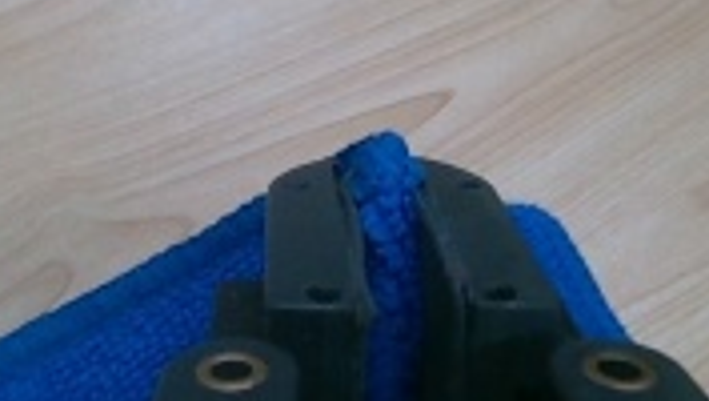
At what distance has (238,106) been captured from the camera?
0.192m

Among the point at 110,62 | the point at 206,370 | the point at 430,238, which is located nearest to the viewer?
the point at 206,370

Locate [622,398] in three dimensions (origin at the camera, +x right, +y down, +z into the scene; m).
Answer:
(0.021, 0.015, 0.070)

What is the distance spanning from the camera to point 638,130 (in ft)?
0.715

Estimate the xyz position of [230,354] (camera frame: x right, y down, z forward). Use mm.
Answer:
(-11, 13, 74)

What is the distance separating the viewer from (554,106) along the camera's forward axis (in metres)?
0.216

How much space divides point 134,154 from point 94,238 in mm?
21

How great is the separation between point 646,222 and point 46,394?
14.1 cm

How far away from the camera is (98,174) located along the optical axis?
174 millimetres

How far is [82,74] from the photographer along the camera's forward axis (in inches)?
7.33

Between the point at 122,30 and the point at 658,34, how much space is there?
0.142 metres

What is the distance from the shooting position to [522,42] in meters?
0.225

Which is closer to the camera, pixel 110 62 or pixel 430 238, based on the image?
pixel 430 238

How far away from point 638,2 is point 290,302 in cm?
19.7

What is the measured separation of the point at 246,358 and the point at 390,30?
154mm

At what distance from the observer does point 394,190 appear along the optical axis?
4.26 inches

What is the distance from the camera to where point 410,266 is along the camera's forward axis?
97mm

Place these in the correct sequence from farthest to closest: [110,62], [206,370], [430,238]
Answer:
[110,62]
[430,238]
[206,370]

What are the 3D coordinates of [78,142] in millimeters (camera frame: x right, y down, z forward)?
(-58, -12, 177)

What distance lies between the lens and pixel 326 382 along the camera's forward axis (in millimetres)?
79

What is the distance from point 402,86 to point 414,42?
0.050 ft
